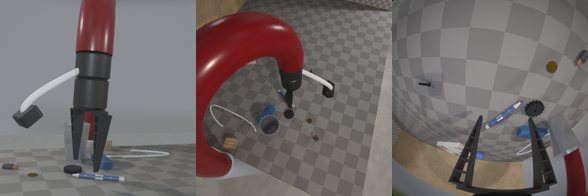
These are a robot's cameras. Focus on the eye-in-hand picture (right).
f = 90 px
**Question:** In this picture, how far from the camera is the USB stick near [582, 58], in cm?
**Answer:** 7.6 centimetres

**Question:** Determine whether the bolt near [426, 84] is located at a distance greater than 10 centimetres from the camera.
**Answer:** yes

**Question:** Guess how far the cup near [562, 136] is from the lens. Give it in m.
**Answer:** 0.126 metres

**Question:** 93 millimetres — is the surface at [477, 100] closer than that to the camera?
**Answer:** no

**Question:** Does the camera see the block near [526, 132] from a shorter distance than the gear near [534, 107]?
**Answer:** no

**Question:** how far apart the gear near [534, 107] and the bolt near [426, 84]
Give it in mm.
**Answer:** 223 millimetres

